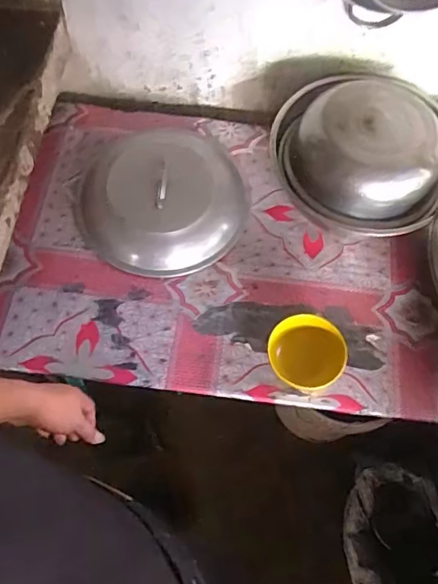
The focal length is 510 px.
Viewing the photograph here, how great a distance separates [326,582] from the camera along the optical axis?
1.27 meters

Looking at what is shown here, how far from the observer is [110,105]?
1035mm

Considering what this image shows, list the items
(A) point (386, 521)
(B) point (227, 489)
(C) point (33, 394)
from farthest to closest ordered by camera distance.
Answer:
(B) point (227, 489)
(A) point (386, 521)
(C) point (33, 394)

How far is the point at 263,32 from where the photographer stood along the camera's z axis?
880 mm

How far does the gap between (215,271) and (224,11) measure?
43.3 centimetres

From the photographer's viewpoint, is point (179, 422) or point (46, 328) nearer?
point (46, 328)

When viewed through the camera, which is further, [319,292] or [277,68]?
[277,68]

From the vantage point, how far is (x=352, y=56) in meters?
0.89

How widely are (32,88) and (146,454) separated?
3.462 feet

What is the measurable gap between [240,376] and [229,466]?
801 mm

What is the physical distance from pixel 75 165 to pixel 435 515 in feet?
3.67

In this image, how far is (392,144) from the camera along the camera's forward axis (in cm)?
75.6

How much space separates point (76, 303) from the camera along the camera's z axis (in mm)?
825

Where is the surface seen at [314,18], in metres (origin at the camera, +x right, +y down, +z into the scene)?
(0.155, -0.443, 0.844)

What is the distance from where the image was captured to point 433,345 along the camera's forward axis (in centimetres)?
78.7

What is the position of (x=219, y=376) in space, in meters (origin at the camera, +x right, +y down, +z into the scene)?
(0.001, 0.128, 0.758)

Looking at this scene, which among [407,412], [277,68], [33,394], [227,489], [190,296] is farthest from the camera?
[227,489]

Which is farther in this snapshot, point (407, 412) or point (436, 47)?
point (436, 47)

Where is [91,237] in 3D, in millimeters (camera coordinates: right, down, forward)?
(-219, -93, 879)

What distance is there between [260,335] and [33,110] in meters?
0.51

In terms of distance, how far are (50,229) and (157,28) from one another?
1.288ft

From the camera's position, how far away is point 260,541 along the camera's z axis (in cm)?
137.4

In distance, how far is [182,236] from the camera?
0.84m
